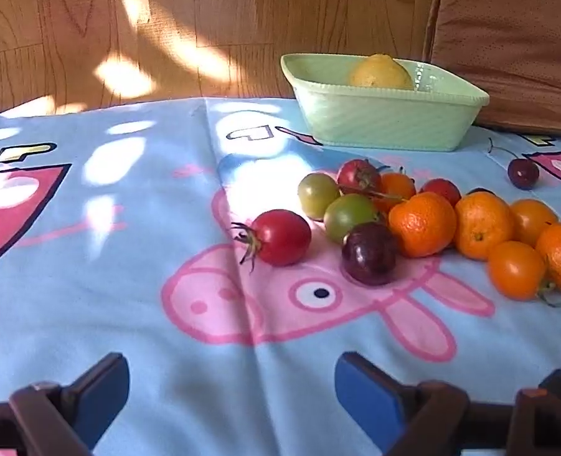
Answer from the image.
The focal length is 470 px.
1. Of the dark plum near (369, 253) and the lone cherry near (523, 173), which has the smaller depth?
The dark plum.
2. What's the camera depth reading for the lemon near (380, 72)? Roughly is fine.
41 cm.
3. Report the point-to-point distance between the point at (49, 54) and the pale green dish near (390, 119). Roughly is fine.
38 cm.
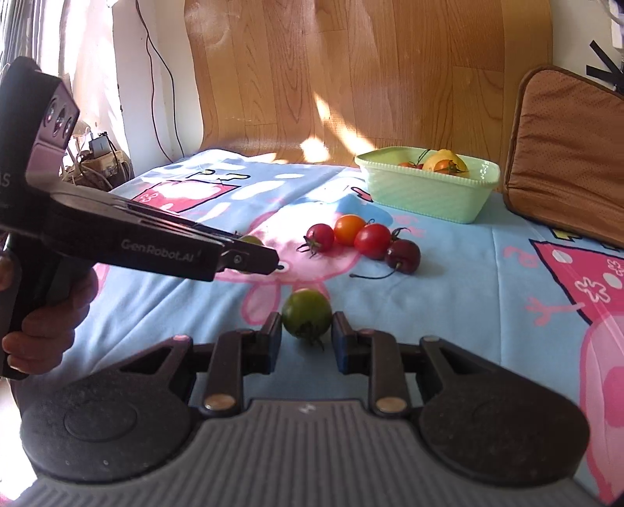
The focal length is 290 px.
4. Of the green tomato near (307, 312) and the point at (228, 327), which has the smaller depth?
The green tomato near (307, 312).
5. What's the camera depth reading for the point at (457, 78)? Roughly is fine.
35 cm.
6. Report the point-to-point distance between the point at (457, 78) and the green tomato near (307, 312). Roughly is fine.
44 cm.
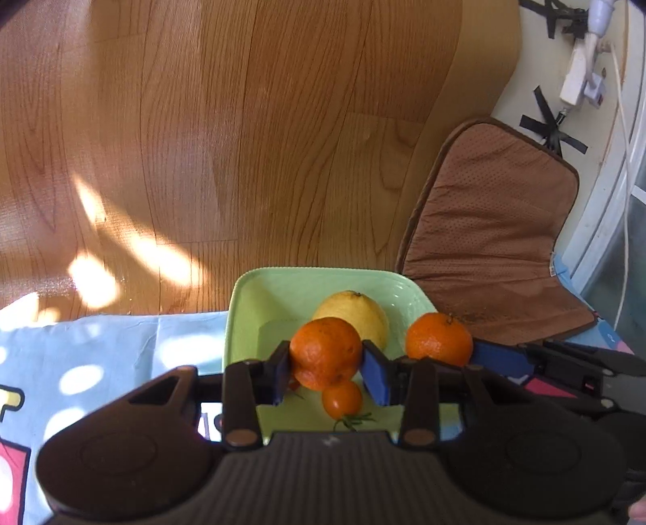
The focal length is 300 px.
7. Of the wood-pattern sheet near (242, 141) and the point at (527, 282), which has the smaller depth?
The wood-pattern sheet near (242, 141).
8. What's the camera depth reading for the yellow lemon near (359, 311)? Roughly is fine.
23 cm.
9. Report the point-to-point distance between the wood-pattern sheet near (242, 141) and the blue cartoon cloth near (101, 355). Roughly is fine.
22 cm.
